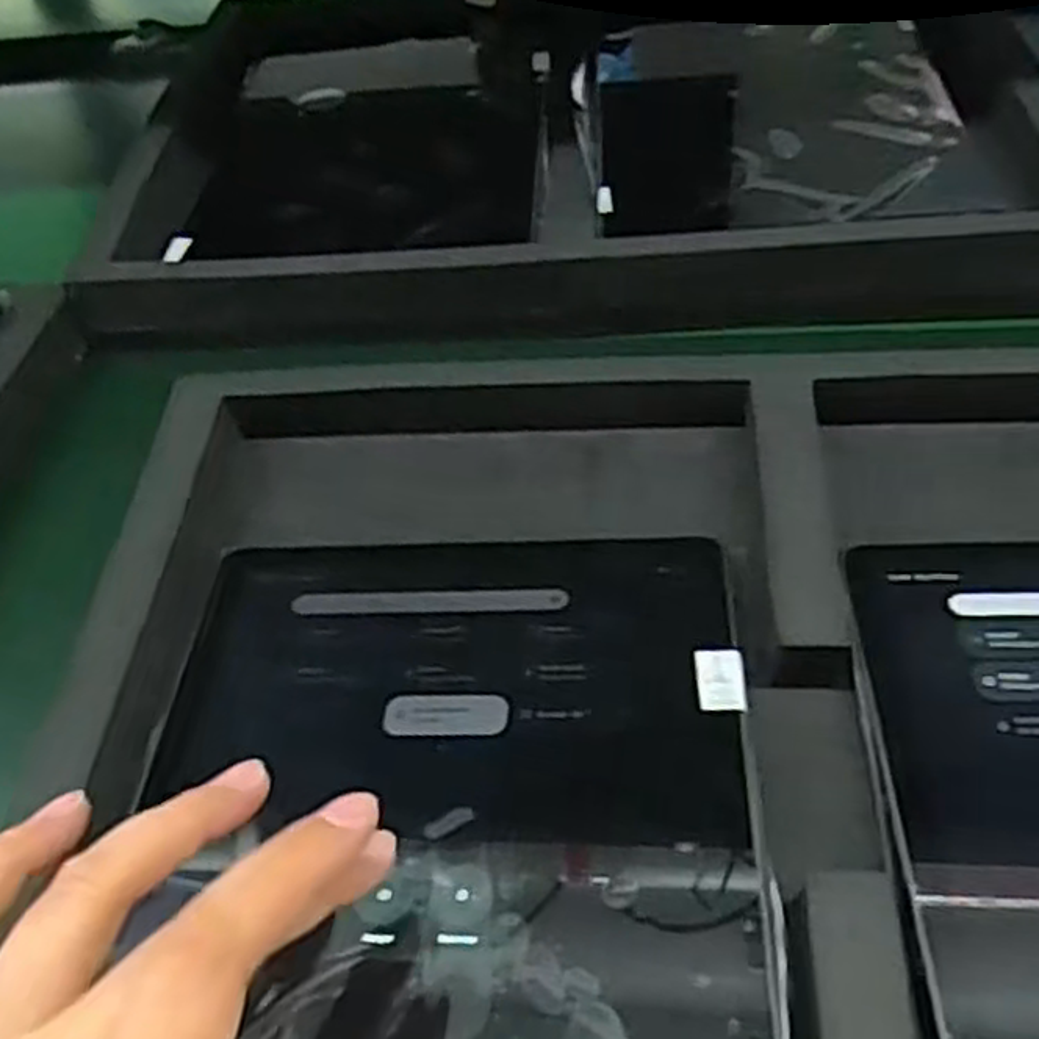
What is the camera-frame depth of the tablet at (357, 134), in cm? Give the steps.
Edges: (181, 226), (538, 204)
Real size across the view: about 18.5 cm
Size in the image = sqrt((538 - 181)^2 + (226 - 204)^2) = 358 px
Focal length: about 1050 px
Depth = focal length * real size / size in the image = 1050 * 18.5 / 358 = 54.3 cm
